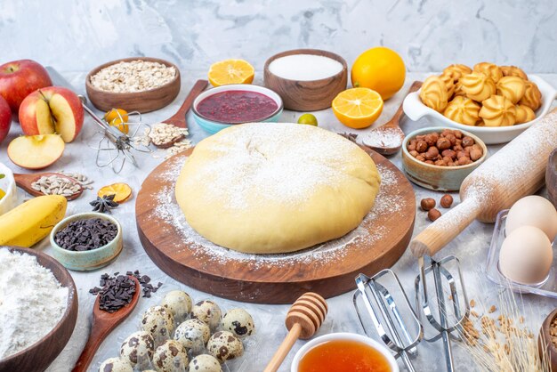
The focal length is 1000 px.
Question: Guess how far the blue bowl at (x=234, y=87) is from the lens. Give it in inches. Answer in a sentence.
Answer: The range from the camera to the blue bowl at (x=234, y=87) is 52.4 in.

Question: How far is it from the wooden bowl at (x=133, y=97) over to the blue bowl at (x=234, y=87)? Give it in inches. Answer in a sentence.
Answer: The estimated distance from the blue bowl at (x=234, y=87) to the wooden bowl at (x=133, y=97) is 5.3 in.

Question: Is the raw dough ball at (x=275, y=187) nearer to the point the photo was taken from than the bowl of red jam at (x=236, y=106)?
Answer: yes

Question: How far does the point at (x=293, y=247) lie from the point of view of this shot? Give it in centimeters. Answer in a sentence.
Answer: The distance between the lens and the point at (x=293, y=247) is 102.9 cm.

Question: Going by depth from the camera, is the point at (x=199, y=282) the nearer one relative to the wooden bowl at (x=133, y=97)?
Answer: yes

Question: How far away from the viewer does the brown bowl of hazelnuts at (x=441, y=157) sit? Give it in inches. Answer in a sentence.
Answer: The distance between the lens and the brown bowl of hazelnuts at (x=441, y=157) is 46.2 in.

